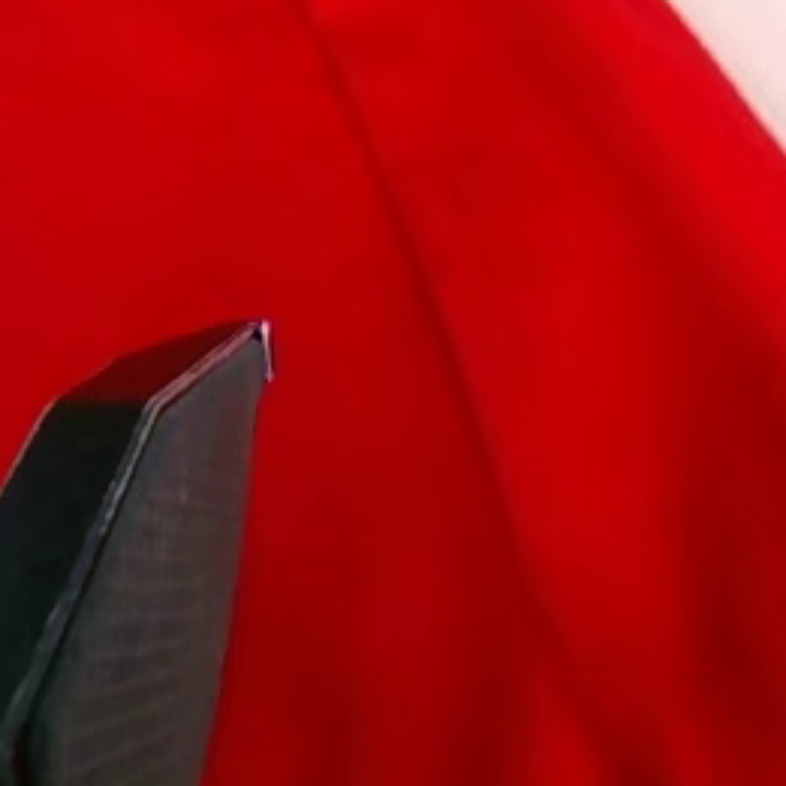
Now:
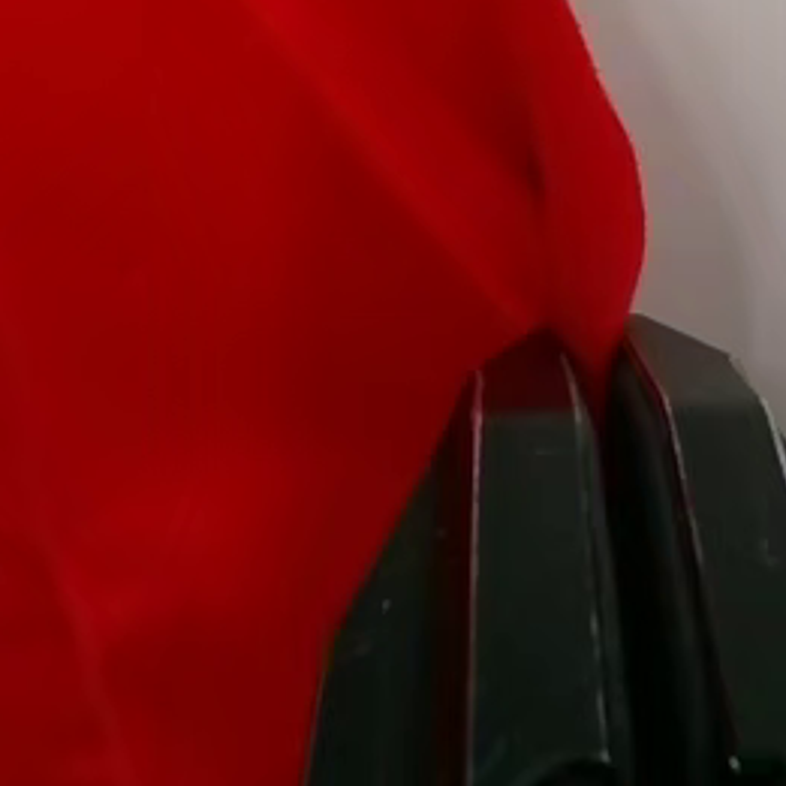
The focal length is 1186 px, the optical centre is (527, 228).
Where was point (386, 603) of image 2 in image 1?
on the gripper
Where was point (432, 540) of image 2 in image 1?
on the gripper
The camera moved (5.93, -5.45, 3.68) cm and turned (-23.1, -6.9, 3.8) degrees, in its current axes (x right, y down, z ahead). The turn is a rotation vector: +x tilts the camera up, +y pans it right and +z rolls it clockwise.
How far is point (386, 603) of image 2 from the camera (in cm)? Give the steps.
Match in image 1: it moves with the camera, so can't triangulate
Estimated depth ≈ 6.5 cm
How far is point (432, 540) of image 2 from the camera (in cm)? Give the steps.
Match in image 1: it moves with the camera, so can't triangulate
Estimated depth ≈ 6.8 cm
